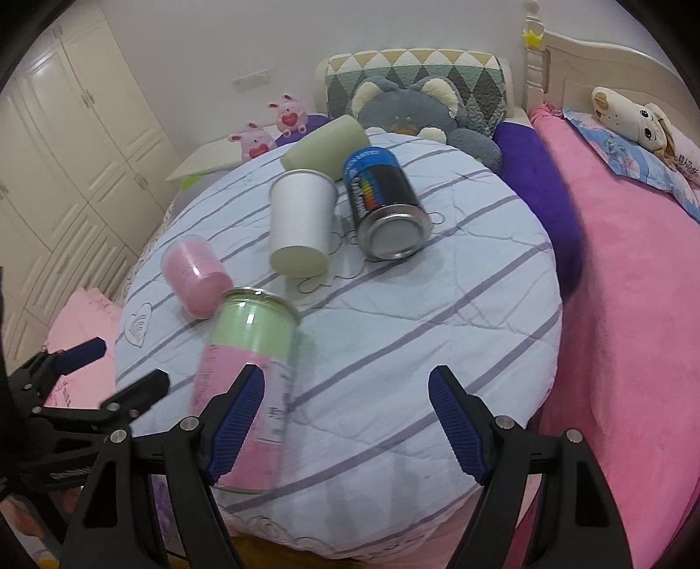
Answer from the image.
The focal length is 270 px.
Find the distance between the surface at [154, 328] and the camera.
27 cm
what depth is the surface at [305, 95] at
102 cm
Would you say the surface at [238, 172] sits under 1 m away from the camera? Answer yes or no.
yes
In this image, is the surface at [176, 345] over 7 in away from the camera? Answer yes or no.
yes
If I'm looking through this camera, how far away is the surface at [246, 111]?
117 cm
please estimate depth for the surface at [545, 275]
19 cm
